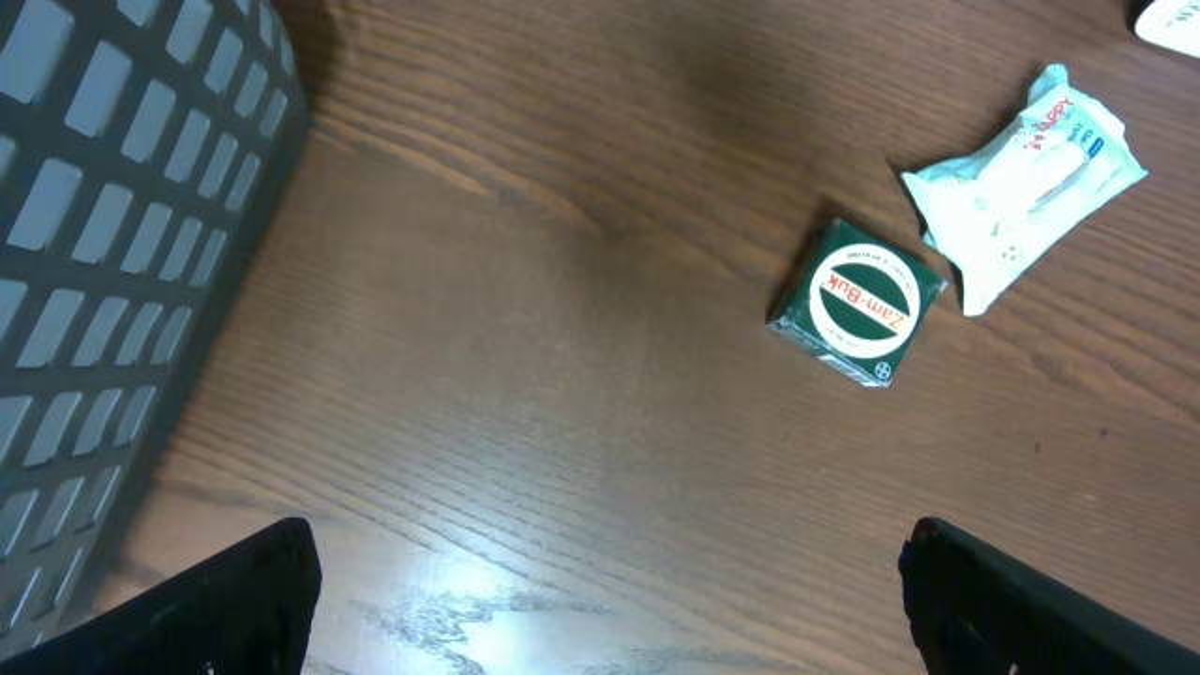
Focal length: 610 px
What horizontal direction, left or right, takes the teal packet to the grey basket seen at 156,113 in this picture?
left
Quick check: is the teal packet more than 10 cm wide? True or false?
false
Taking the grey basket seen at 156,113 as the reference, is the teal packet farther or closer from the camera's point of view?
farther
Within the camera frame, is the teal packet situated up or down from the grey basket seen at 156,113?
down
